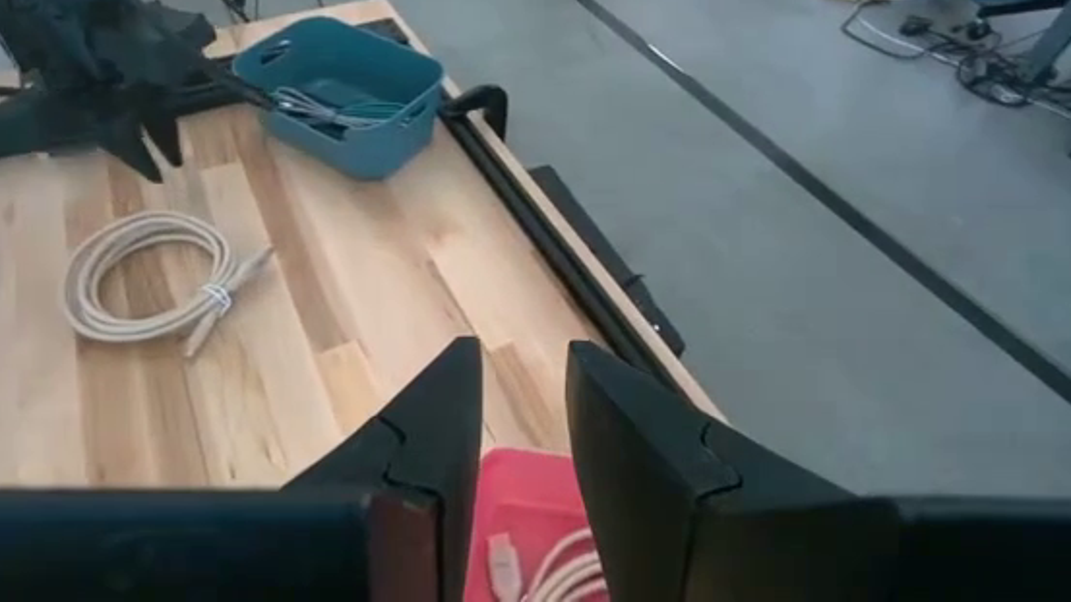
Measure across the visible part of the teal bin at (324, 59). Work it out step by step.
Actual size ≈ 22.2 cm
Edges: (241, 53), (430, 134)
Size in the image = √((430 − 241)² + (134 − 53)²) = 206 px
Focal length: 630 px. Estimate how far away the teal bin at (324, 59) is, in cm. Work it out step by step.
Distance from the camera = focal length × actual size / size in the image = 630 × 22.2 / 206 = 67.9 cm
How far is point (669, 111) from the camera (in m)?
2.28
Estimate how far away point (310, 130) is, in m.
0.63
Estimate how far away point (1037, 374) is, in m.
1.57
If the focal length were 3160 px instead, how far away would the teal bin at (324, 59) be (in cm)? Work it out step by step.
Distance from the camera = focal length × actual size / size in the image = 3160 × 22.2 / 206 = 340.5 cm
